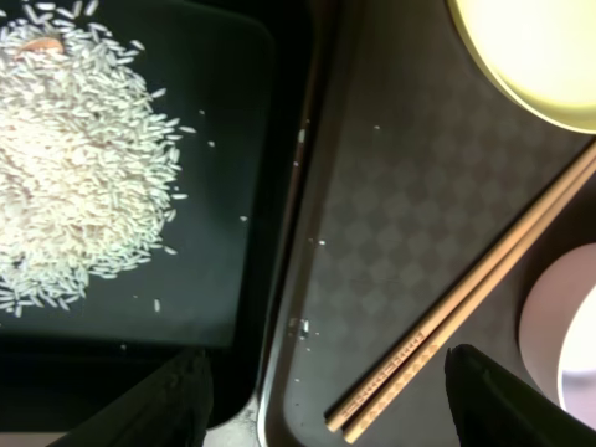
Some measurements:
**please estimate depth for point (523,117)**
About 8.3 inches.

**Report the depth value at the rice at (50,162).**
About 6.9 inches.

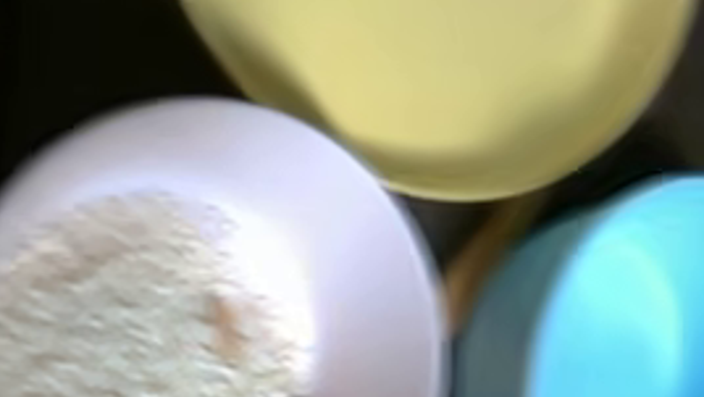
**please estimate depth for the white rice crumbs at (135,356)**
About 8.2 inches.

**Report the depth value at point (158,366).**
About 8.3 inches.

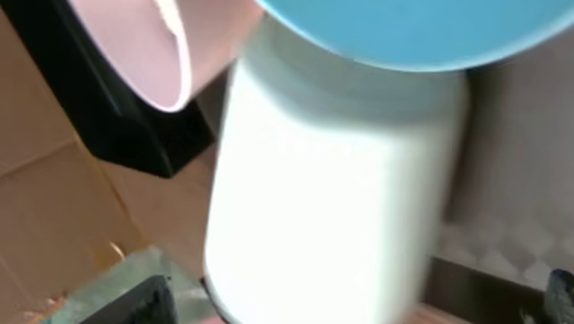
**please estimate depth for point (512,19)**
About 2.8 inches.

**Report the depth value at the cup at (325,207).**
About 5.1 inches.

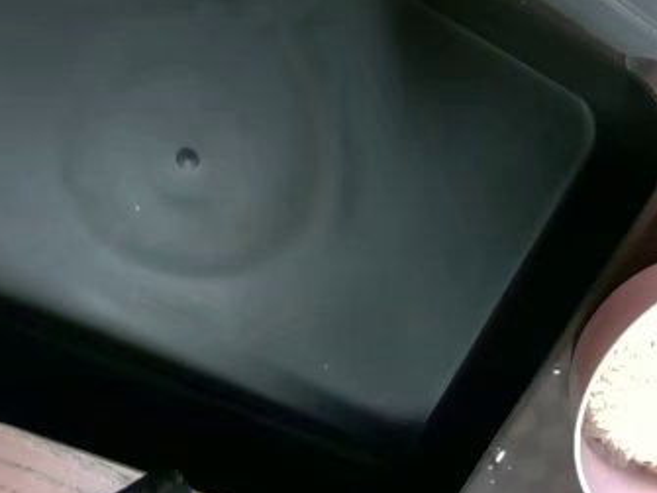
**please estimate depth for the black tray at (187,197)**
About 9.3 inches.

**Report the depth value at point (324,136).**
About 9.0 inches.

